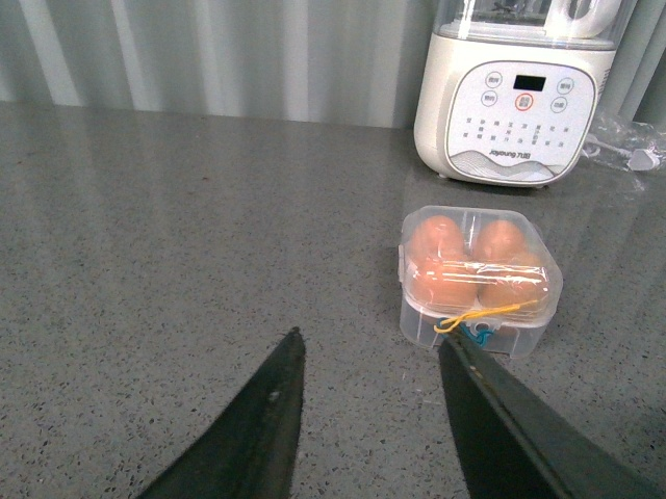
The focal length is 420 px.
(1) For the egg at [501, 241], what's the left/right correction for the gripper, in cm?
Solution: right by 11.4
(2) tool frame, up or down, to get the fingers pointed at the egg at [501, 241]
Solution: down
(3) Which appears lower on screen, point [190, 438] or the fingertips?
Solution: Point [190, 438].
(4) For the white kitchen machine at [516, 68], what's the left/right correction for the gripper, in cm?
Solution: right by 18.9
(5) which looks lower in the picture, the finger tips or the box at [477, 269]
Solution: The finger tips.
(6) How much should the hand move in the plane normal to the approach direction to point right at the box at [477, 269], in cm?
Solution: right by 8.6; down by 7.4
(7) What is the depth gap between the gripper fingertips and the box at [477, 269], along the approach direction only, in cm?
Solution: 15.3
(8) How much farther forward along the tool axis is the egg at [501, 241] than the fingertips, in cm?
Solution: 18.8
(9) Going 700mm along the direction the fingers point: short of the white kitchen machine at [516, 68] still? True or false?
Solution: False.
